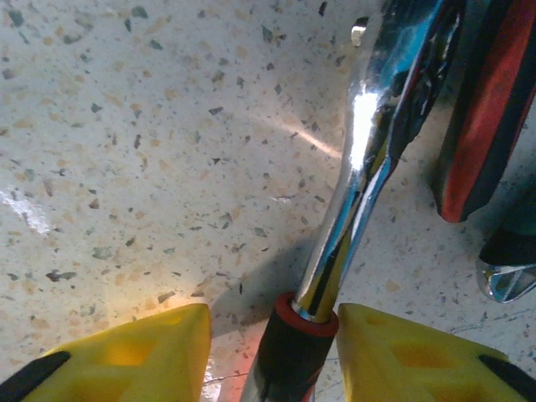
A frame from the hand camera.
Is the arm lined up on the chrome ratchet at (368, 159), give or take 2 centimetres? Return JSON.
Answer:
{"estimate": false}
